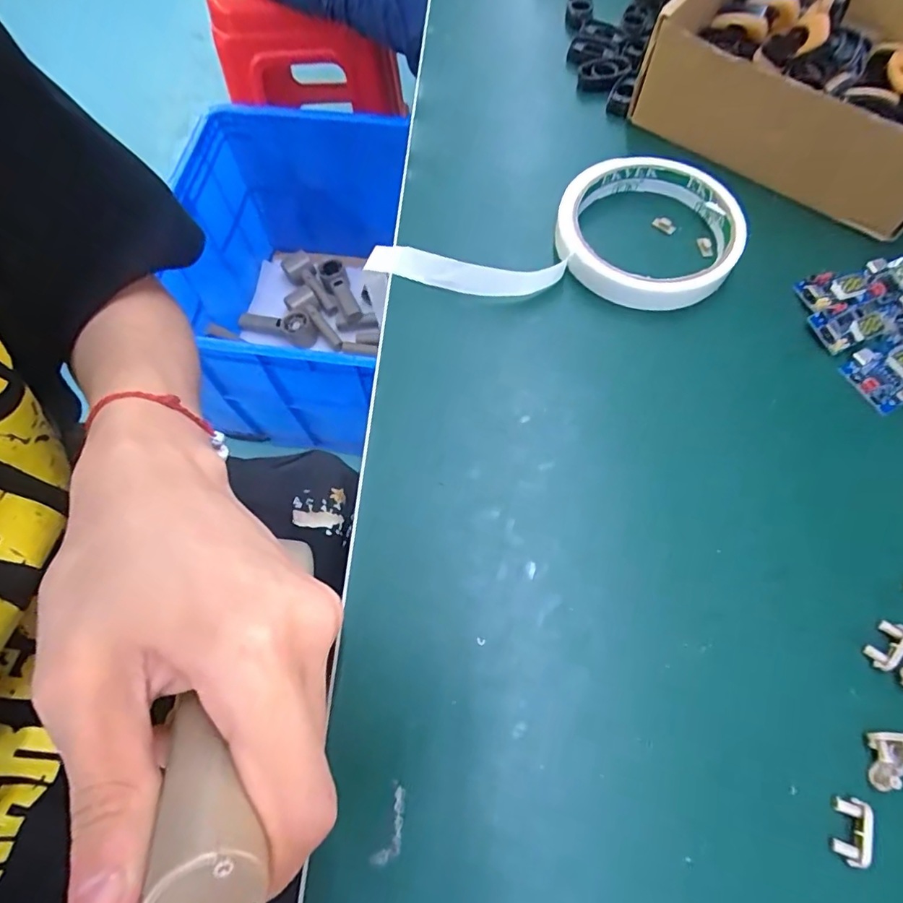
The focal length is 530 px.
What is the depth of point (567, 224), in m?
0.27
